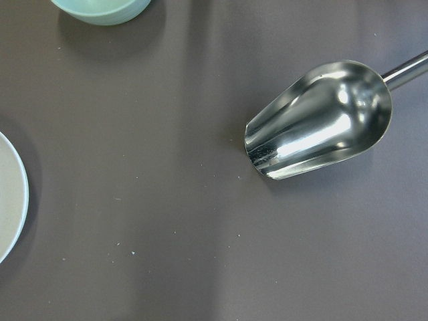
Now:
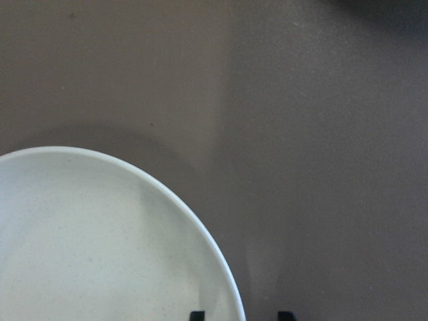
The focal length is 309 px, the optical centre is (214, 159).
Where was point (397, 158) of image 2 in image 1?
[97, 108]
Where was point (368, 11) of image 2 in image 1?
[84, 51]
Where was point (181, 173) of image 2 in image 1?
[9, 125]
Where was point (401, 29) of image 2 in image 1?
[97, 58]
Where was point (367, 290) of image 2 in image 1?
[88, 166]
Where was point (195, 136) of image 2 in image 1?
[15, 108]
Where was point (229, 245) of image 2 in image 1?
[30, 155]
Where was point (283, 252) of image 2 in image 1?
[54, 154]
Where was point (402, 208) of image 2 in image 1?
[100, 129]
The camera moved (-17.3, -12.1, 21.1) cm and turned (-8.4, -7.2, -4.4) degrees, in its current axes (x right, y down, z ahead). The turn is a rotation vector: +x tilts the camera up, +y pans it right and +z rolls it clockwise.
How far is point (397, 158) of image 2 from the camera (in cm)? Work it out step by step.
In image 1: (97, 108)
Lens distortion: small
Corrected for the turn = (97, 108) rotated by (8.4, 7.2, 4.4) degrees = (142, 55)
Shift in x = 142 - 397 = -255 px
Pixels from centre = 142 - 214 = -72 px
Depth = (focal length * move right - pixels from centre * move ahead) / shift = (309 * (-17.3) - (-72) * 21.1) / (-255) = (-5345.7 - (-1519.2)) / (-255) = -3826.5 / (-255) = 15.0 cm
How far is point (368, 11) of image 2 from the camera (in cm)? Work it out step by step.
In image 1: (84, 51)
Lens distortion: small
Corrected for the turn = (84, 51) rotated by (8.4, 7.2, 4.4) degrees = (131, -6)
Shift in x = 131 - 368 = -237 px
Pixels from centre = 131 - 214 = -83 px
Depth = (focal length * move right - pixels from centre * move ahead) / shift = (309 * (-17.3) - (-83) * 21.1) / (-237) = (-5345.7 - (-1751.3)) / (-237) = -3594.4 / (-237) = 15.2 cm
